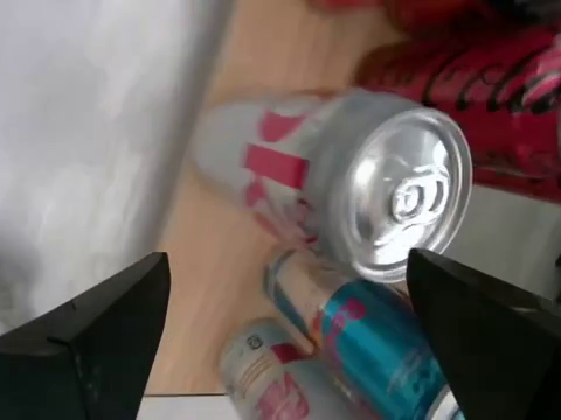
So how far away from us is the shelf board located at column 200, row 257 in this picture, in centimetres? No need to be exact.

around 22 cm

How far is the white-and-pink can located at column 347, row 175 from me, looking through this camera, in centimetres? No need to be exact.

around 11 cm

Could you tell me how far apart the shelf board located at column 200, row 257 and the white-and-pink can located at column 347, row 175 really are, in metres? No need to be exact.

around 0.14 m

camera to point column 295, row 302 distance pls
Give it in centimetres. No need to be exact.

around 23 cm

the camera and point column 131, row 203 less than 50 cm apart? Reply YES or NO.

YES

